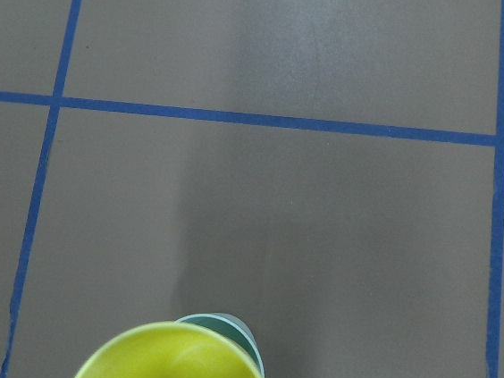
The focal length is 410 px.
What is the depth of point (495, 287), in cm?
33.3
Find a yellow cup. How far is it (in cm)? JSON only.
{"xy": [167, 366], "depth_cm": 21.2}
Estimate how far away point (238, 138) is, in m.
0.370
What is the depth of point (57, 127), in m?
0.388
